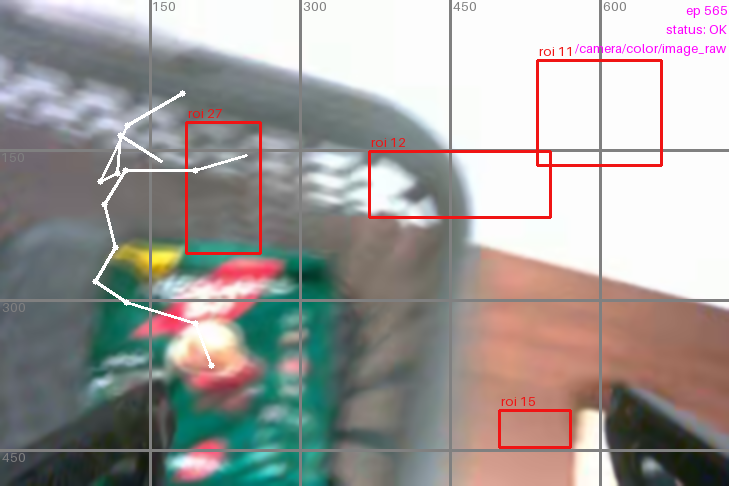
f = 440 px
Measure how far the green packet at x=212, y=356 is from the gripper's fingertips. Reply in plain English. The distance separating the green packet at x=212, y=356 from the fingertips is 13.1 in.
